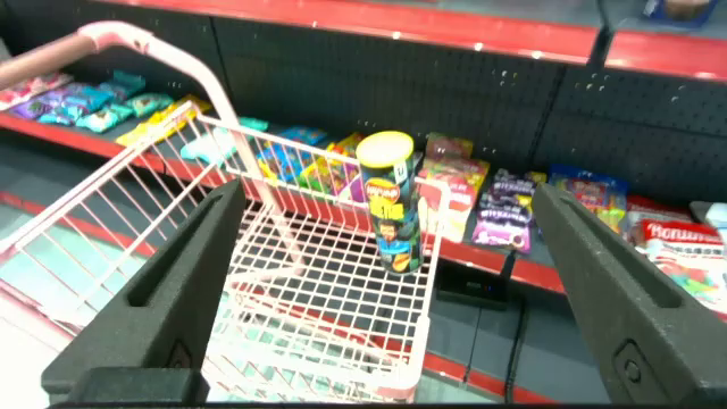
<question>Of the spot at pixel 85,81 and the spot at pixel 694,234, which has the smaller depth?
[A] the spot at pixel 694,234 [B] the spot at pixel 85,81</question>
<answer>[A]</answer>
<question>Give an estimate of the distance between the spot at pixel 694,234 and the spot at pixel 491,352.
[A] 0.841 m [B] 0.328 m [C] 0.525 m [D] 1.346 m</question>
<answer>[C]</answer>
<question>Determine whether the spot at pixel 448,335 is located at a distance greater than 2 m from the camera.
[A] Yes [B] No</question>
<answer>[B]</answer>
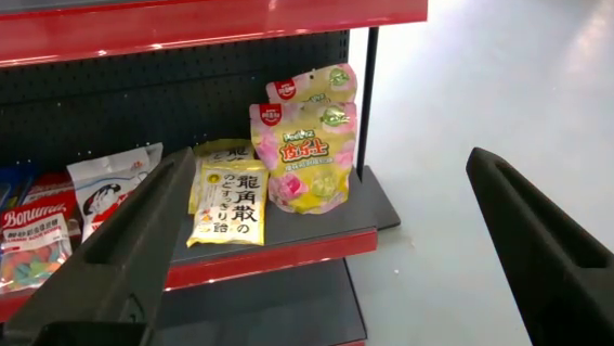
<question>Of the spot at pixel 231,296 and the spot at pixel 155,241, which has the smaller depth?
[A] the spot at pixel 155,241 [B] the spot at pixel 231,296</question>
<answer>[A]</answer>
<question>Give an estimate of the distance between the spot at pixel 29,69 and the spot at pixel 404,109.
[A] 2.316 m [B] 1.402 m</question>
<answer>[B]</answer>
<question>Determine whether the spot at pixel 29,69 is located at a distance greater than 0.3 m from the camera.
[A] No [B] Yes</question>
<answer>[B]</answer>
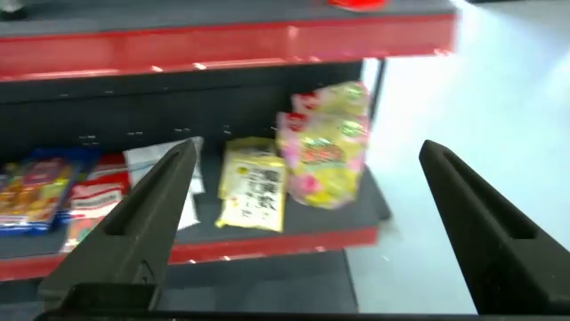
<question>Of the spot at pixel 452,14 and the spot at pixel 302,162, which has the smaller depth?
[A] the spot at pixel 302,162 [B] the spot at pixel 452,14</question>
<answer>[B]</answer>
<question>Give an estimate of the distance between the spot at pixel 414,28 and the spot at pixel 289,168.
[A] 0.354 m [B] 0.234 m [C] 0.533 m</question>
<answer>[A]</answer>
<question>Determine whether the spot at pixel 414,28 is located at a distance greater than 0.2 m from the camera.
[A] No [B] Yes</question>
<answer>[B]</answer>
